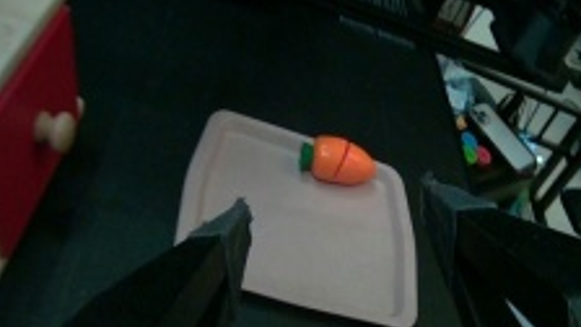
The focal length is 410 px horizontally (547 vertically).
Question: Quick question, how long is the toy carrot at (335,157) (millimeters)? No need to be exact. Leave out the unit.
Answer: 79

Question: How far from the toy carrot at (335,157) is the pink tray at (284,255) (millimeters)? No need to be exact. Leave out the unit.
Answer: 100

